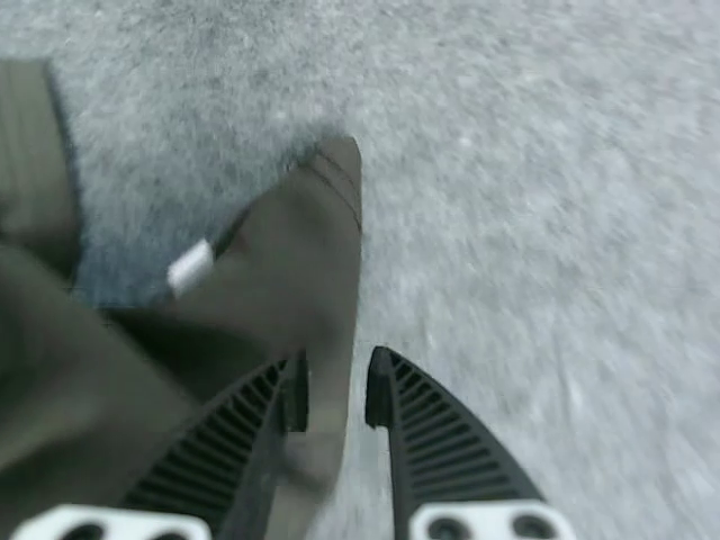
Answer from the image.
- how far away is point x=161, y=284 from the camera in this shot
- 17.8 cm
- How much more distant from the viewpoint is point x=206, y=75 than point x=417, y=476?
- 10.4 cm
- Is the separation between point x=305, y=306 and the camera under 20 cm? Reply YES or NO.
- YES
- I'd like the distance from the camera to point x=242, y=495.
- 8.5 cm
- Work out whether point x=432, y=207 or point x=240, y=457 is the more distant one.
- Point x=432, y=207
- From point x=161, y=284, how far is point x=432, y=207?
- 9.8 cm
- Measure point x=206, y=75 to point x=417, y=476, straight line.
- 16.4 cm
